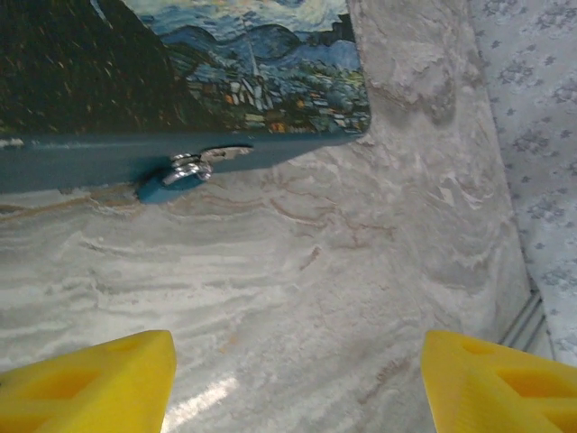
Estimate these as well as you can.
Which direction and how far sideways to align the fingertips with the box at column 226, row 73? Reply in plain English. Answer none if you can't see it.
For the fingers to line up with the box at column 226, row 73, the hand should shift 2.5 cm to the left.

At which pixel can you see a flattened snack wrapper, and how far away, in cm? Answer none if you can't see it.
none

